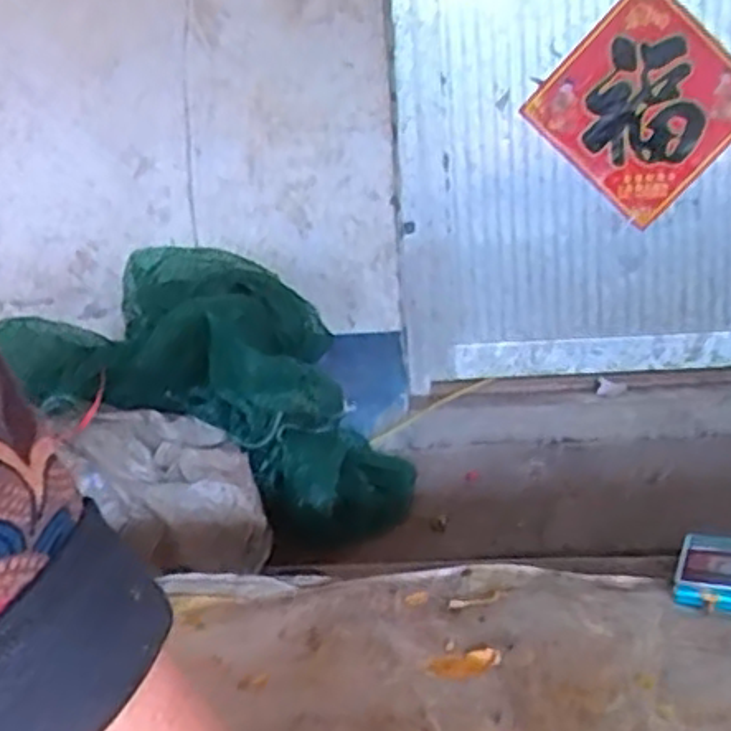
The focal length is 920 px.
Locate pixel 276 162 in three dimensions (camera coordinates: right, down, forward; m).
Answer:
(-0.168, -0.383, 1.734)

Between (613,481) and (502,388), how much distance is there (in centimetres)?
29.7

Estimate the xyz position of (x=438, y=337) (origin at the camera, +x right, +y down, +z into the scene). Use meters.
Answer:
(0.152, -0.059, 1.913)

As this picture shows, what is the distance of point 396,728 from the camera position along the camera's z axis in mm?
590

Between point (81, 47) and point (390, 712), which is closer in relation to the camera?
point (390, 712)

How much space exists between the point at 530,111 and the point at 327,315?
0.55 m

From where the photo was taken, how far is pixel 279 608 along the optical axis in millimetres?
752

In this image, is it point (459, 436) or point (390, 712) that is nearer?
point (390, 712)

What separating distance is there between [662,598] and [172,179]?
129.2 centimetres

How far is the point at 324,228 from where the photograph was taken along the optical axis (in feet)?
5.57

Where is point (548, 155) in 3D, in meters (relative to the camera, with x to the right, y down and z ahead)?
(0.354, -0.405, 1.764)

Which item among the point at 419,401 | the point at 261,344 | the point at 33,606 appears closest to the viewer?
the point at 33,606

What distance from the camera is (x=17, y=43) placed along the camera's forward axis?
176.8cm

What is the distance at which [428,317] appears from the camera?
190.4cm

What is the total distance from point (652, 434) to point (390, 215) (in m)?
0.64

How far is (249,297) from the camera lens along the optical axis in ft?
5.17

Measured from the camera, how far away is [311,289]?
1793mm

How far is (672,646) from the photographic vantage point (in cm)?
64.8

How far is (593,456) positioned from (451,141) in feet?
2.24

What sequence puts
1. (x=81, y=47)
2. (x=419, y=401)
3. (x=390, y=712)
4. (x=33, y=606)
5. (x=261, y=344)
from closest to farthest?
(x=33, y=606) < (x=390, y=712) < (x=261, y=344) < (x=81, y=47) < (x=419, y=401)

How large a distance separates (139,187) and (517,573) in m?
1.29

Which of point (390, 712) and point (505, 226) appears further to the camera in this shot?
point (505, 226)

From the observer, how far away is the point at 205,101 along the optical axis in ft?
5.56
